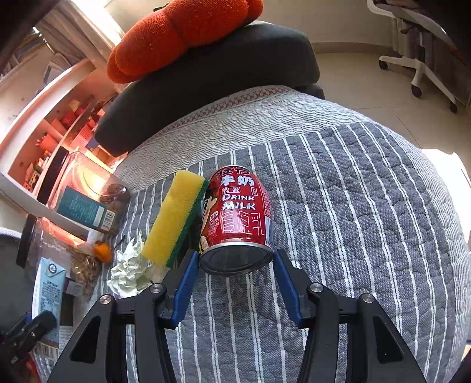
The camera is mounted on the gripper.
**Grasp planning: width of the yellow sponge (m)? Just the number.**
0.025

**checking depth order, the dark cushion or the yellow sponge nearer the camera?**
yellow sponge

**Estimate the camera's range to the red milk can. Use m. Just the number.**
0.111

